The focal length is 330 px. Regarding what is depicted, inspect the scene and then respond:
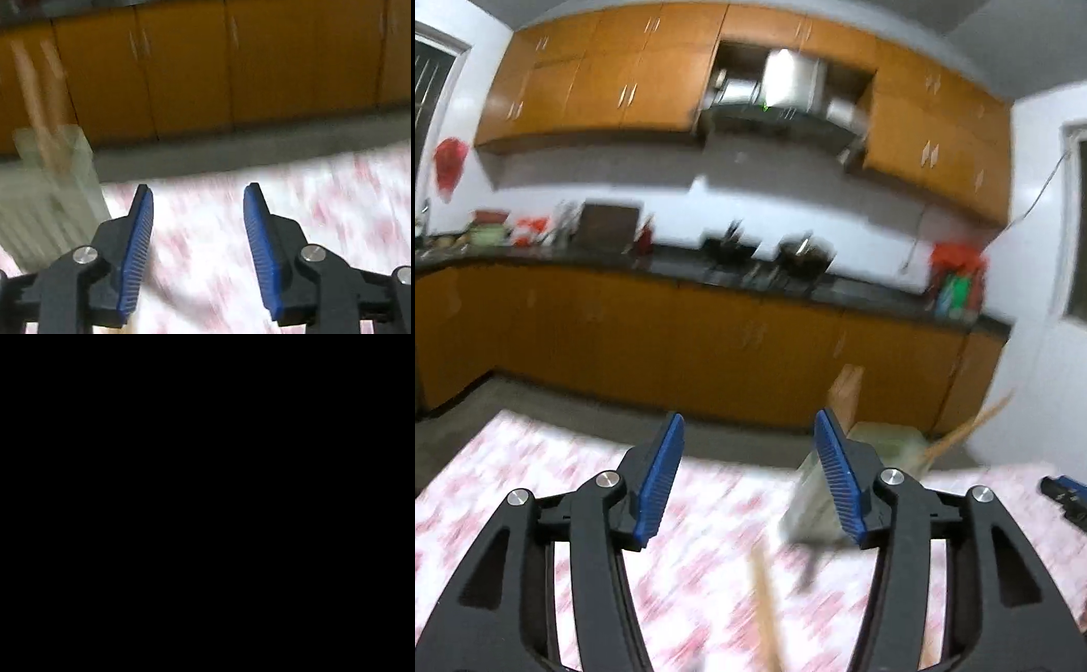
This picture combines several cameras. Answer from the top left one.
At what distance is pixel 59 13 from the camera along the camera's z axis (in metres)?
1.182

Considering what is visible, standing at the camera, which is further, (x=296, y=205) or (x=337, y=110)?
(x=337, y=110)

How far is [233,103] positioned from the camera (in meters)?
1.525

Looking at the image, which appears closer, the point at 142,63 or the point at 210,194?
the point at 210,194

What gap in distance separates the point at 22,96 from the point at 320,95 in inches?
58.93

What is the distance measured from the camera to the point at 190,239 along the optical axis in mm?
373

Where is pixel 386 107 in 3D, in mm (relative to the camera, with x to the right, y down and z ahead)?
(1033, -303, 1620)

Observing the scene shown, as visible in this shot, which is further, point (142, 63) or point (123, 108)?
point (123, 108)

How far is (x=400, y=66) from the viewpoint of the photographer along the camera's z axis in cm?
145.6

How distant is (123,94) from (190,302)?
1281 mm

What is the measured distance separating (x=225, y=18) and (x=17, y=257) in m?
1.239

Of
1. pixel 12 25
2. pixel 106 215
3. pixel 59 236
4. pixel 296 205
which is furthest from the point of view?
pixel 12 25

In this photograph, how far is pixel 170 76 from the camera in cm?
140.8

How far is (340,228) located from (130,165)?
1.298 m

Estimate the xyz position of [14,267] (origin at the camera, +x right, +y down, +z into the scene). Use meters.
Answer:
(-0.231, 0.133, 0.338)

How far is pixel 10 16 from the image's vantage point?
130.0 cm

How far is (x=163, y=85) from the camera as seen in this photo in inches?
56.46

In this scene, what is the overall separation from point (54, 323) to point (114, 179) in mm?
1464

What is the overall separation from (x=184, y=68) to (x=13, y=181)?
1.242 m

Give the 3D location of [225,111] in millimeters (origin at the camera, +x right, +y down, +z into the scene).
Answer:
(99, -263, 1546)

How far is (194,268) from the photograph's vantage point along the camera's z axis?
13.39 inches

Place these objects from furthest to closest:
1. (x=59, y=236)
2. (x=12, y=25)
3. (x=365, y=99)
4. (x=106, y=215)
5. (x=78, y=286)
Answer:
(x=365, y=99) → (x=12, y=25) → (x=106, y=215) → (x=59, y=236) → (x=78, y=286)

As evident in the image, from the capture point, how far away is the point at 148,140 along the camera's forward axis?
5.322 feet
